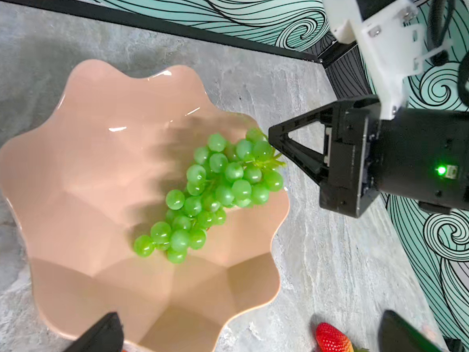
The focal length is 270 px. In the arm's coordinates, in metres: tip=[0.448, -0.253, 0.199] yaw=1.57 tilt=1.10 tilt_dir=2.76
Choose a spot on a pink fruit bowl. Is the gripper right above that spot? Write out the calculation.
Pink fruit bowl: pixel (86, 175)
Spot straight below the gripper: (132, 329)
Error right in the image ≈ -0.055 m
Error up in the image ≈ 0.112 m
Image right, in the arm's axes = (cos(yaw), sin(yaw)) = (cos(1.57), sin(1.57)) = (0.001, 1.000)
Image up, in the arm's axes = (-sin(yaw), cos(yaw)) = (-1.000, 0.001)
Move = error right × image right + error up × image up = -0.055 × (0.001, 1.000) + 0.112 × (-1.000, 0.001) = (-0.112, -0.055) m
Target = tip + move = (0.448, -0.253) + (-0.112, -0.055) = (0.336, -0.308) m
Length of the move = √((-0.112)² + (-0.055)²) = 0.125 m
Lined up (within 0.02 m)? 0.125 ≥ 0.02, so no
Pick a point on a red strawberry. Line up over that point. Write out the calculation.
Red strawberry: pixel (337, 347)
Spot straight below the gripper: (132, 329)
Error right in the image ≈ 0.266 m
Error up in the image ≈ -0.021 m
Image right, in the arm's axes = (cos(yaw), sin(yaw)) = (cos(1.57), sin(1.57)) = (0.001, 1.000)
Image up, in the arm's axes = (-sin(yaw), cos(yaw)) = (-1.000, 0.001)
Move = error right × image right + error up × image up = 0.266 × (0.001, 1.000) + (-0.021) × (-1.000, 0.001) = (0.021, 0.266) m
Target = tip + move = (0.448, -0.253) + (0.021, 0.266) = (0.469, 0.013) m
Length of the move = √(0.021² + 0.266²) = 0.267 m
Lined up before moving (within 0.02 m)? 0.267 ≥ 0.02, so no
